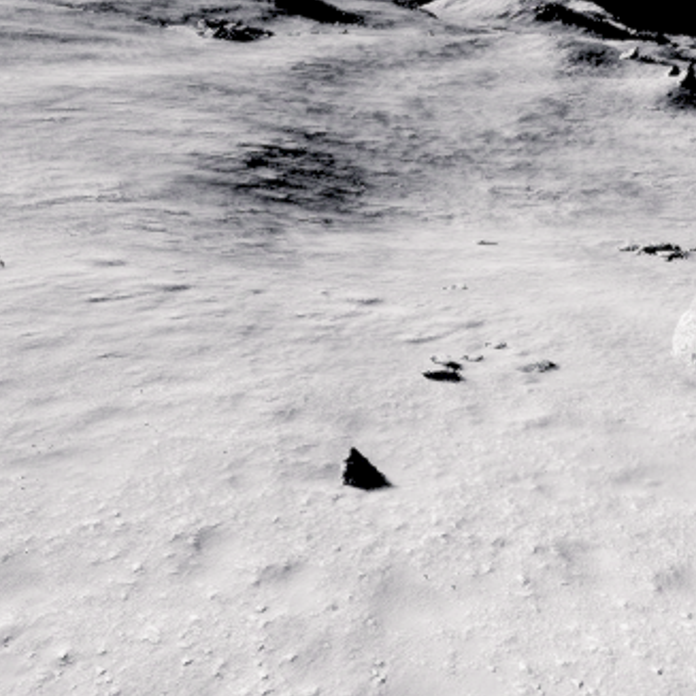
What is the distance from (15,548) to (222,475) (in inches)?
109

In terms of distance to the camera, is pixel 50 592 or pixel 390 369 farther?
pixel 390 369

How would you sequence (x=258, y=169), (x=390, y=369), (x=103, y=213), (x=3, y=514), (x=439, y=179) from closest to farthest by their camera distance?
(x=3, y=514)
(x=390, y=369)
(x=103, y=213)
(x=258, y=169)
(x=439, y=179)

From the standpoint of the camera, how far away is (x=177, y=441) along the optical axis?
10.3 meters

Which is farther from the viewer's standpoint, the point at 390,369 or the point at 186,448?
the point at 390,369

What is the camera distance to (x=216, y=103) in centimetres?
5849

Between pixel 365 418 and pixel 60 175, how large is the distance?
82.5 feet

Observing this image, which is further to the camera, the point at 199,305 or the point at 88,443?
the point at 199,305

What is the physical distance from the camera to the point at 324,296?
1954 centimetres

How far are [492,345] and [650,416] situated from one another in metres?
4.44

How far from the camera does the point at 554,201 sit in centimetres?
5088

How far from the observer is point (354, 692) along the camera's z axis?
6041mm

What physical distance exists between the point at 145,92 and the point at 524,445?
184 feet

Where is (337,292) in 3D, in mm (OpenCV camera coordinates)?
(-359, -1697, 20281)

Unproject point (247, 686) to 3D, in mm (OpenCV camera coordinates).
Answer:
(-891, 2944, 6047)

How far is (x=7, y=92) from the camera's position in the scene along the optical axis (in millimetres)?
50688

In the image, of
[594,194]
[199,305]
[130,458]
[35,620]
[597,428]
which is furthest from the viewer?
[594,194]

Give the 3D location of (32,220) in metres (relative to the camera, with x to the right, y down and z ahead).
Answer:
(-11.88, -4.85, 24.69)

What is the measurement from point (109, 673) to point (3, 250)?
18605 mm

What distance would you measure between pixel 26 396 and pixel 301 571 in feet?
21.2

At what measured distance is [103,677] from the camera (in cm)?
601

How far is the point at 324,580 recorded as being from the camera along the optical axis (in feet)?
24.4

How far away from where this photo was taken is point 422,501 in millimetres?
9043
